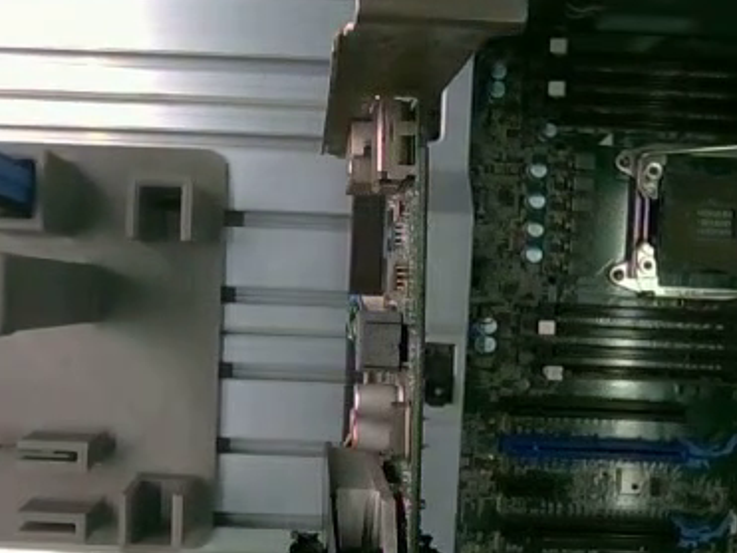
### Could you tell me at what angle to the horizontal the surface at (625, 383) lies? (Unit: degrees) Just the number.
1

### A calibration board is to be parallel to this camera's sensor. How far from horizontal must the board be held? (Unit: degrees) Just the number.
3

